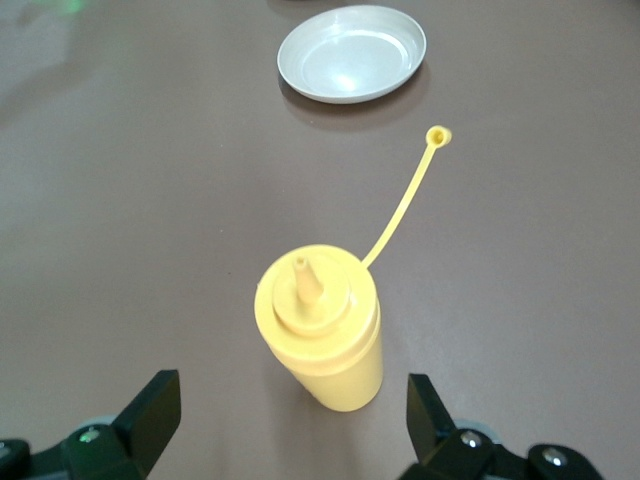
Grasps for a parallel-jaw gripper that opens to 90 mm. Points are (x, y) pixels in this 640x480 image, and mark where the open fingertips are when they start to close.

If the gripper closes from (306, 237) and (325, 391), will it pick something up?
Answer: Yes

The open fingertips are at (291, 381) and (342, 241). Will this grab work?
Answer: Yes

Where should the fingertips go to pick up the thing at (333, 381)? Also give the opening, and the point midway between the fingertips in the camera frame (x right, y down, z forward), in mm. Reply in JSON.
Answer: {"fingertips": [[241, 343], [392, 272]], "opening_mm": 83, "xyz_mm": [-2, 33, 194]}

